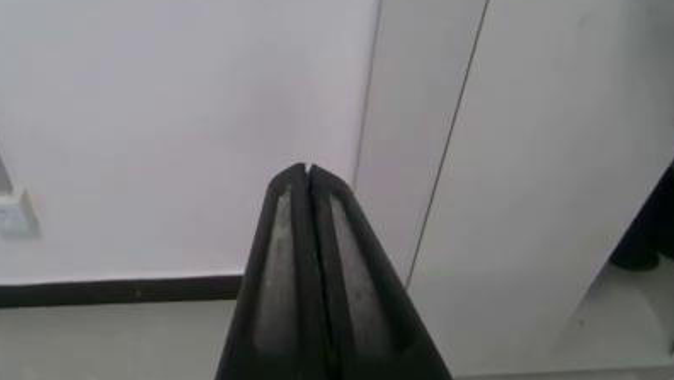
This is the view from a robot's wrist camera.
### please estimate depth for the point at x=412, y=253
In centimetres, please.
Along the camera's viewing axis, the point at x=412, y=253 is 52.0 cm out.

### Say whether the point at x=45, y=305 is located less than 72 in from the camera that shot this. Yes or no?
Yes

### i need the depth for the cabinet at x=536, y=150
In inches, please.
Seen from the camera, the cabinet at x=536, y=150 lies at a depth of 17.9 in.

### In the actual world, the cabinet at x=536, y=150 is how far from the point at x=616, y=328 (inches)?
The distance separating the cabinet at x=536, y=150 and the point at x=616, y=328 is roughly 17.4 in.

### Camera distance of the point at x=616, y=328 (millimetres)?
Measured from the camera, the point at x=616, y=328 is 779 mm away.

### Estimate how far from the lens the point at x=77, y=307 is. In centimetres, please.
From where the picture was taken, the point at x=77, y=307 is about 79.8 cm away.

